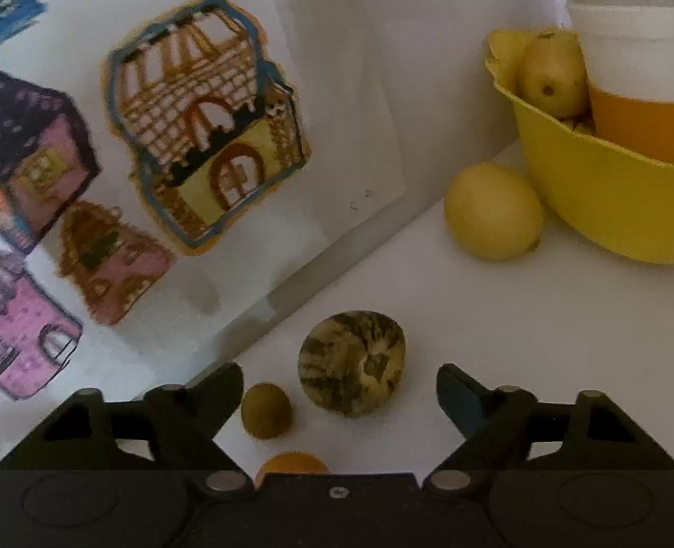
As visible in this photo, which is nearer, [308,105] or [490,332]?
[308,105]

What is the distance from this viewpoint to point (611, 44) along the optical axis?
12.5 cm

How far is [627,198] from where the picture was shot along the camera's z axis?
14.1 centimetres

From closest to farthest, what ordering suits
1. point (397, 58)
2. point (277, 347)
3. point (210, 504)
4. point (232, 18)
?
point (210, 504)
point (232, 18)
point (397, 58)
point (277, 347)

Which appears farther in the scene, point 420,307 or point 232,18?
point 420,307

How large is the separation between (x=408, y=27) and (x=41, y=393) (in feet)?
0.932

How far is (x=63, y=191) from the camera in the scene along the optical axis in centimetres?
12.4

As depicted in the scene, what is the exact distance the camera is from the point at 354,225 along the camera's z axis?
228 mm

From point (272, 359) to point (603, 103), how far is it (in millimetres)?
240

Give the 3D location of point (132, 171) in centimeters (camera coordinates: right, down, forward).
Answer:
(-8.5, -4.3, 14.0)

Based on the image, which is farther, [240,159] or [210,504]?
[240,159]

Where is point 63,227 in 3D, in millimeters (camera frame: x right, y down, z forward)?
(-115, -20, 130)

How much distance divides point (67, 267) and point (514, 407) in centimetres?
17.4

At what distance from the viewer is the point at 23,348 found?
0.139 metres

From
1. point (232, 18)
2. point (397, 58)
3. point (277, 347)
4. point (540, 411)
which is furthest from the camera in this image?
point (277, 347)

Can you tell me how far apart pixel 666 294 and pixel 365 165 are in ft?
0.653

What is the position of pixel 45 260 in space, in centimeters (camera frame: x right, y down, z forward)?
(-12.6, -0.6, 13.0)

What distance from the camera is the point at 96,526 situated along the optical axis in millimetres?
39

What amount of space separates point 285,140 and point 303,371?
0.354ft

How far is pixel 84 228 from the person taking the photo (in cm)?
13.7

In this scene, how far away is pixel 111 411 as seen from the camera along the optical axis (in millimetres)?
76

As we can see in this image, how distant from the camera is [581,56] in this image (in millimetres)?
170

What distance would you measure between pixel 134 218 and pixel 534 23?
1.023ft
